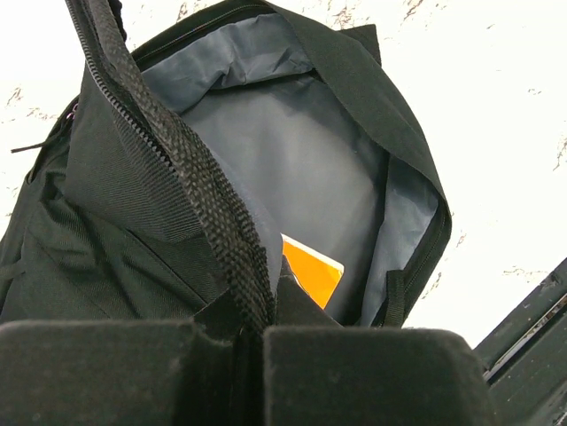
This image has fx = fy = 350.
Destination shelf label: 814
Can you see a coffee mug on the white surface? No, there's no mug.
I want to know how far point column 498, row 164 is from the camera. Roughly 12.1in.
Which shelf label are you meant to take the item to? Shelf 814.
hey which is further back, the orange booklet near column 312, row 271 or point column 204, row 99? point column 204, row 99
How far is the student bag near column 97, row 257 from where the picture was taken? 10.2in or so.
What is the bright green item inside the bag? It's orange, not green; it looks like a flat booklet or card.
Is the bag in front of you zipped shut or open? The bag is unzipped and open.
